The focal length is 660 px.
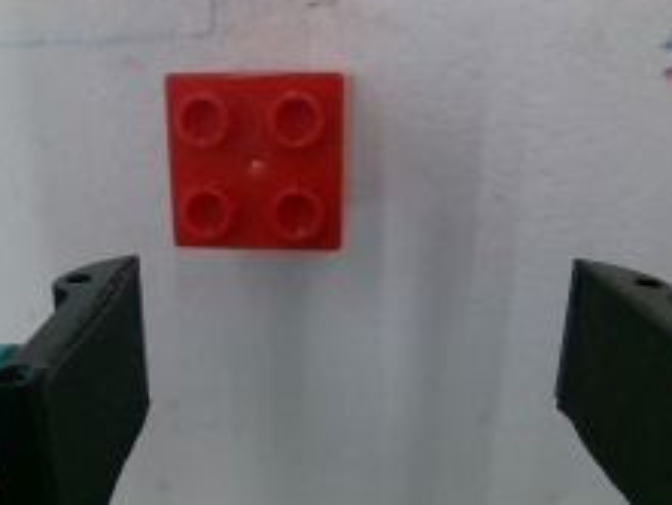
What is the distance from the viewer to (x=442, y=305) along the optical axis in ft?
0.533

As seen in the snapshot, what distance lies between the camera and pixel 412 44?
14.7 cm

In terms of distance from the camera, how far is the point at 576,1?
14.4 cm

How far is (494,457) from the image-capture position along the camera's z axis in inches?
6.82

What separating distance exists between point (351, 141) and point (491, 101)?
0.032 meters

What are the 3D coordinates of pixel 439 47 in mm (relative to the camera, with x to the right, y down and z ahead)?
(22, -45, 147)

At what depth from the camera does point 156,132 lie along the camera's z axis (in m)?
0.154

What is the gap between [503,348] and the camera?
165mm

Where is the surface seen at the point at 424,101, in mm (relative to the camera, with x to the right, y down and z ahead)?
(19, -33, 150)

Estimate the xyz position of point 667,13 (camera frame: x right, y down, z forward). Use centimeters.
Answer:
(6.9, -5.0, 14.4)

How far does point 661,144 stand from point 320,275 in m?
0.082

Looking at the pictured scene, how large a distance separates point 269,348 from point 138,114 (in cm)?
6.6

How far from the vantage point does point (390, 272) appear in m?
0.161

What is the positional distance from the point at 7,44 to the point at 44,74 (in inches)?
0.43

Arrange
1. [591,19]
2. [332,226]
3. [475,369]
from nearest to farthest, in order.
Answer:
1. [332,226]
2. [591,19]
3. [475,369]

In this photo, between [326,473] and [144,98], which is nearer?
[144,98]

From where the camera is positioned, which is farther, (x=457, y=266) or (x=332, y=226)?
(x=457, y=266)

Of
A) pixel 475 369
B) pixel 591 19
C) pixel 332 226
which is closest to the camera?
pixel 332 226

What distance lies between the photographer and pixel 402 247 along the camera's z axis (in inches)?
6.26

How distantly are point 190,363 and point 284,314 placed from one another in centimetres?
2.9

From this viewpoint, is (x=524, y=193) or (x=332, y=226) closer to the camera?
(x=332, y=226)

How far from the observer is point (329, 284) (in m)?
0.162
